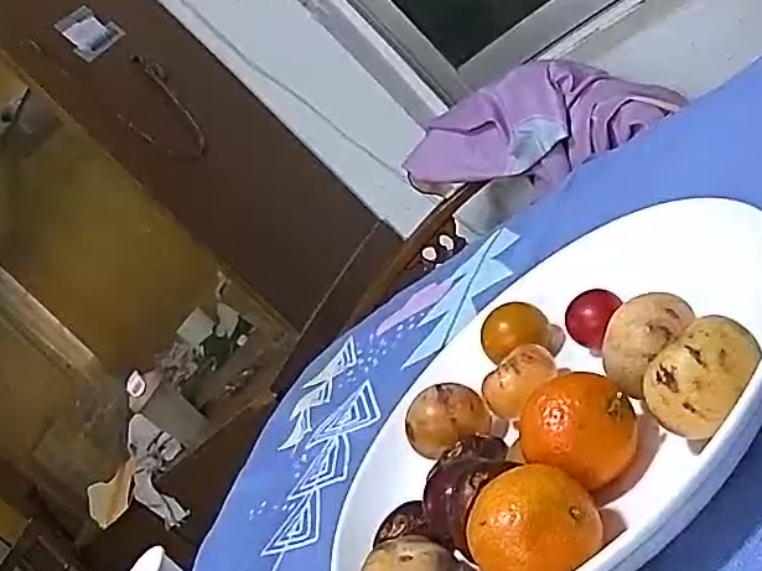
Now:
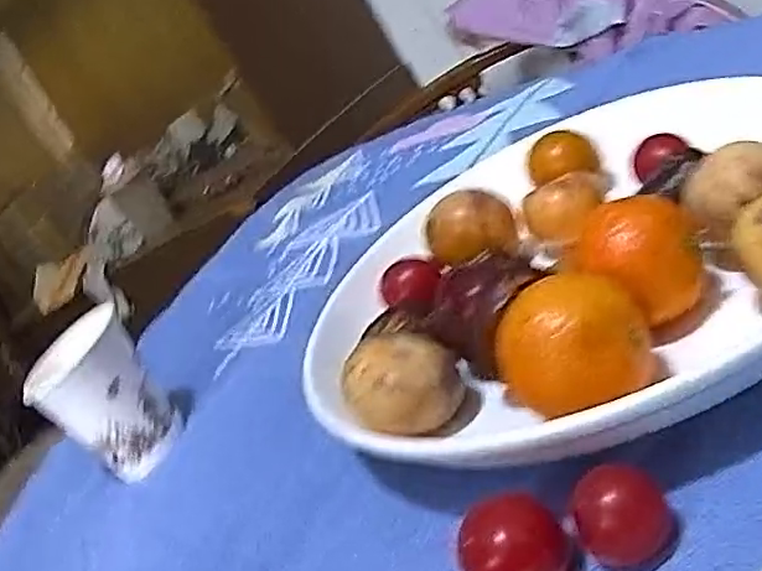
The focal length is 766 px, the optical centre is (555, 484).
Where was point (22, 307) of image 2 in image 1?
[82, 526]
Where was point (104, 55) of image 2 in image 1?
[98, 278]
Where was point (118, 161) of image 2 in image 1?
[138, 378]
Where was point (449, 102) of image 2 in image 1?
[430, 253]
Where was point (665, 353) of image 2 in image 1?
[618, 508]
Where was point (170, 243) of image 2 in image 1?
[206, 444]
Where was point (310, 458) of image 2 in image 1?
out of view
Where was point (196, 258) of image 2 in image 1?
[231, 466]
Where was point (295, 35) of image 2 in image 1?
[270, 222]
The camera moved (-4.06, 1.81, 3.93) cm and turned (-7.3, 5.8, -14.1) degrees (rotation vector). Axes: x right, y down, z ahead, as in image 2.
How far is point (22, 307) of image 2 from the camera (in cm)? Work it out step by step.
In image 1: (82, 526)
Lens distortion: too large to triangulate
Depth by eye ≈ 159.4 cm
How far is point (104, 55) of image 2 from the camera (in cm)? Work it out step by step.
In image 1: (98, 278)
Lens distortion: too large to triangulate
Depth by eye ≈ 109.2 cm
